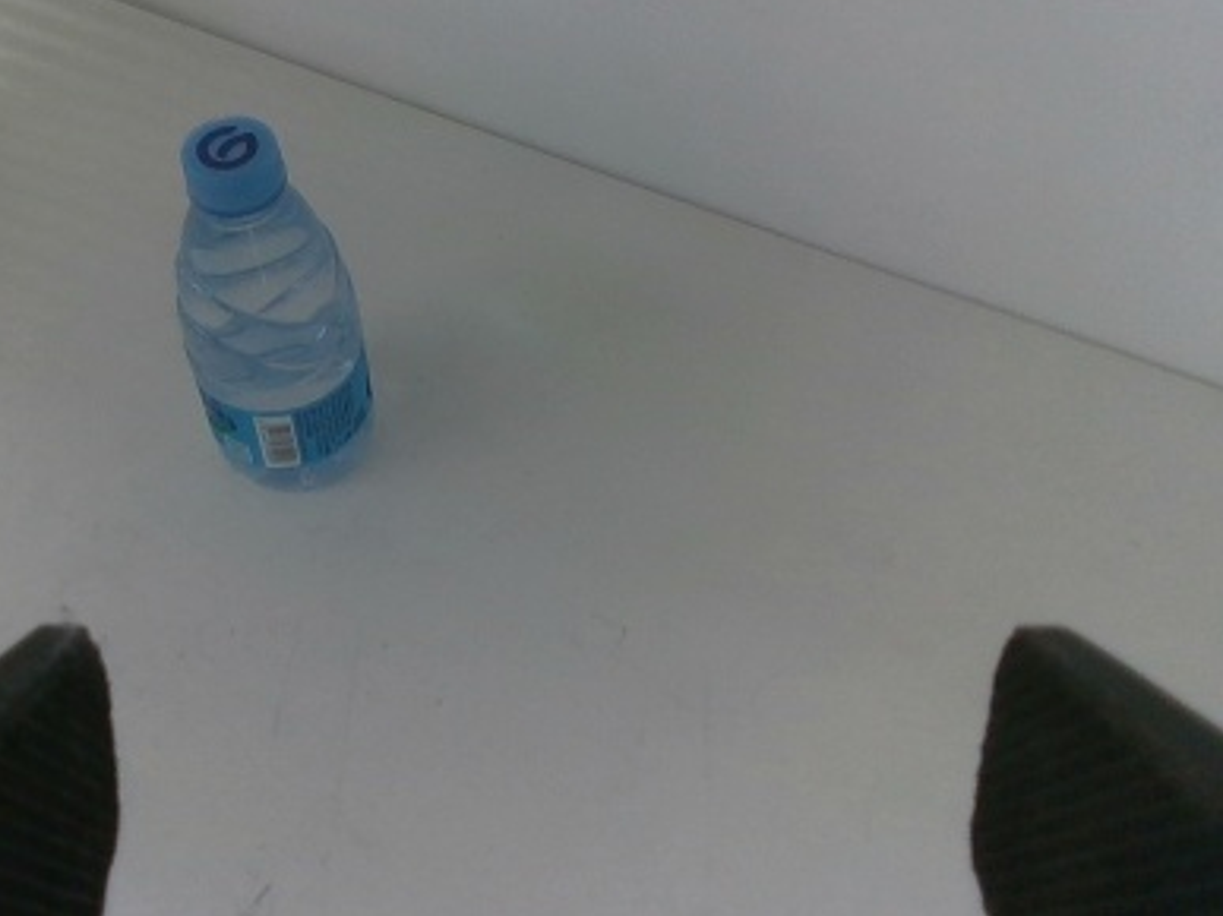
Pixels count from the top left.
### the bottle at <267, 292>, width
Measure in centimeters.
Around 5.9cm across.

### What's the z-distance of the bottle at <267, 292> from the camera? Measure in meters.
0.476m from the camera.

